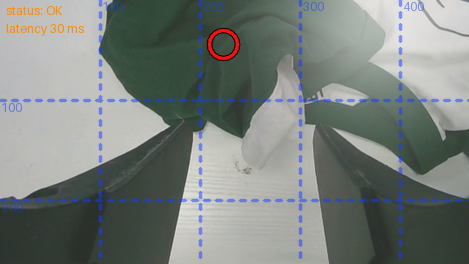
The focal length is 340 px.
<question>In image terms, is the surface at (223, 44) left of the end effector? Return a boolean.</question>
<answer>true</answer>
